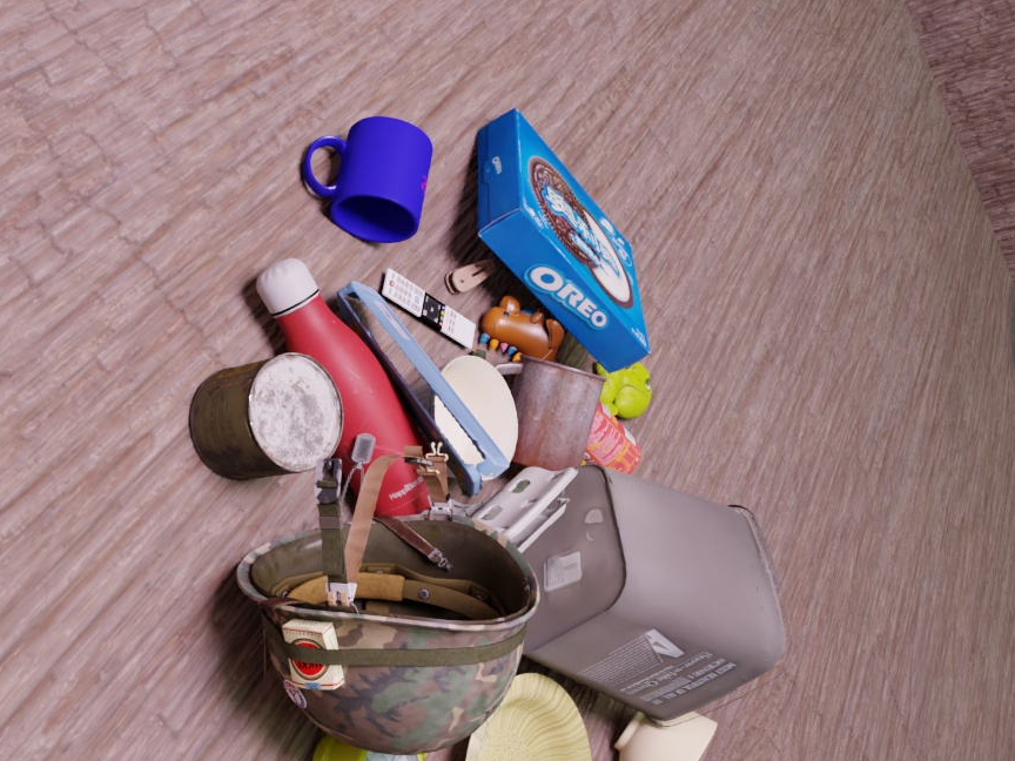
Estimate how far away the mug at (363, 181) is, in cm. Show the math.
Edges: (300, 168), (430, 168)
Actual size ≈ 11.7 cm
Size in the image = 430 − 300 = 130 px
Focal length ≈ 1080 px
Depth = focal length × actual size ÷ size in the image = 1080 × 11.7 ÷ 130 = 97.2 cm
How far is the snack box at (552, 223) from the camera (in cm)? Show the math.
Edges: (476, 146), (649, 352)
Actual size ≈ 28.6 cm
Size in the image = √((649 − 476)² + (352 − 146)²) = 269 px
Depth = focal length × actual size ÷ size in the image = 1080 × 28.6 ÷ 269 = 114.8 cm
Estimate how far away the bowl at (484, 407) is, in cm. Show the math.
Edges: (473, 355), (473, 465)
Actual size ≈ 10.2 cm
Size in the image = 465 − 355 = 110 px
Depth = focal length × actual size ÷ size in the image = 1080 × 10.2 ÷ 110 = 100.1 cm
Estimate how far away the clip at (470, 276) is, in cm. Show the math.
Edges: (445, 285), (496, 268)
Actual size ≈ 5.3 cm
Size in the image = √((496 − 445)² + (285 − 268)²) = 54 px
Depth = focal length × actual size ÷ size in the image = 1080 × 5.3 ÷ 54 = 106.0 cm
